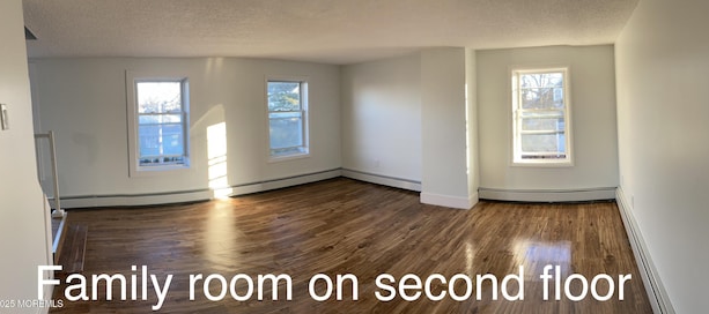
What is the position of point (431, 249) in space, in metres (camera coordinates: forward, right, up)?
(3.78, 0.69, -0.83)

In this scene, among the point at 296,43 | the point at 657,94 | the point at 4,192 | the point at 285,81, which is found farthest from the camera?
the point at 285,81

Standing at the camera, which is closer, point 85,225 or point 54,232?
point 54,232

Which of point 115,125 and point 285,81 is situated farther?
point 285,81

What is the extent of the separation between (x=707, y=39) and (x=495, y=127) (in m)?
3.98

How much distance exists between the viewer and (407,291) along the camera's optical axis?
9.64ft

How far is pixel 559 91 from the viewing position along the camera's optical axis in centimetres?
545

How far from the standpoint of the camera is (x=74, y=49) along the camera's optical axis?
187 inches

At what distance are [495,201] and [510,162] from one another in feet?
1.83

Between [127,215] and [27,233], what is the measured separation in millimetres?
3061

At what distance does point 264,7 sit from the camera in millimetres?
3112

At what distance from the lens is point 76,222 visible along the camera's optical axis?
16.2ft

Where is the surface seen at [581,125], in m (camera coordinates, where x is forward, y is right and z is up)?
(5.36, 2.88, 0.41)

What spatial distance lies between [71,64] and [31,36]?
169 centimetres

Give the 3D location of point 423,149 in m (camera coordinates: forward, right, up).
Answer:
(5.52, 0.91, 0.10)

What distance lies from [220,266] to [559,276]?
8.68 ft

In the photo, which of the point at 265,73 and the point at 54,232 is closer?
the point at 54,232

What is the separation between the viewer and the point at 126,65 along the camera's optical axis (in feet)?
18.5

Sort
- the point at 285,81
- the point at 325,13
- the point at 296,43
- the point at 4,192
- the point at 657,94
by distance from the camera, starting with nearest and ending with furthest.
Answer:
the point at 4,192
the point at 657,94
the point at 325,13
the point at 296,43
the point at 285,81

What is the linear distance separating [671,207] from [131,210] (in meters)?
5.67

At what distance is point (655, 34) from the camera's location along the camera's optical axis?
105 inches

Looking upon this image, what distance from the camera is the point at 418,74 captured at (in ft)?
20.1

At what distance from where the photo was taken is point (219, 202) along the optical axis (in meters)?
5.92
